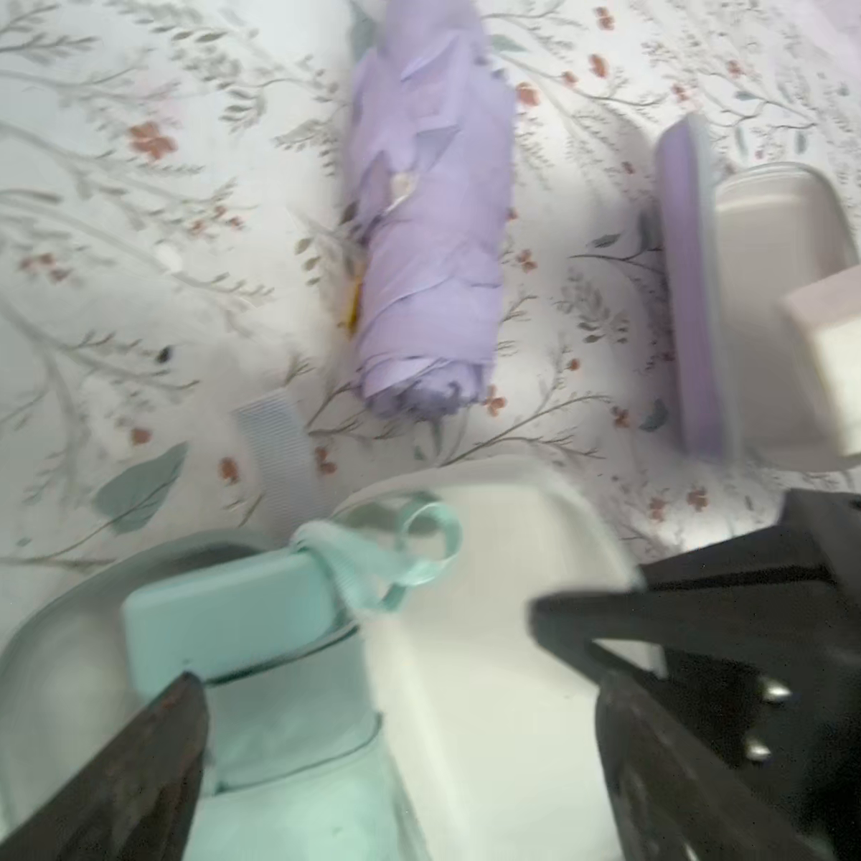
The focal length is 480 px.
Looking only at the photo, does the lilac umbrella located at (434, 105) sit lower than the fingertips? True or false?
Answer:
False.
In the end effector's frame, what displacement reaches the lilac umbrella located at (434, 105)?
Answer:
0.007 metres right, 0.106 metres up and 0.140 metres forward.
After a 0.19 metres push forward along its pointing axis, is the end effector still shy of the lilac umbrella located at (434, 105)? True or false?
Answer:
False.
